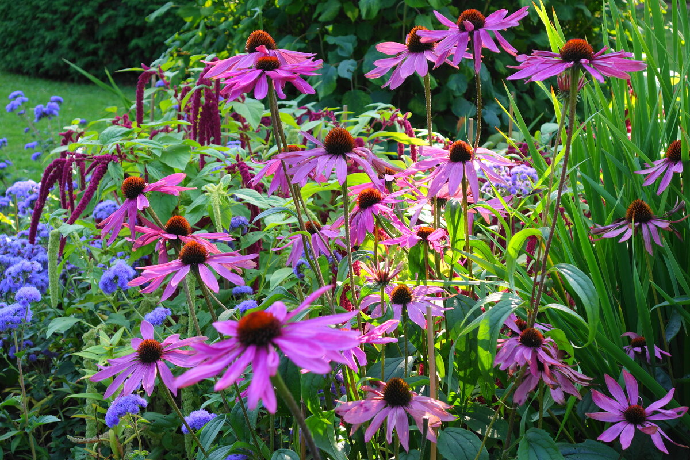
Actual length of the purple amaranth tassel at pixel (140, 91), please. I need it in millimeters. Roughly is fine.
93mm
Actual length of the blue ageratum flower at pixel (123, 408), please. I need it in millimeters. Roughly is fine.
45mm
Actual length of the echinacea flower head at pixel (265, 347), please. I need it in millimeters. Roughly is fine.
127mm
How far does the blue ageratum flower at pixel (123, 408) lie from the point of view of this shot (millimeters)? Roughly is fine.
912mm
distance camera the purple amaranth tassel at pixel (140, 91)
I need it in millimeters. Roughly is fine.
1359mm
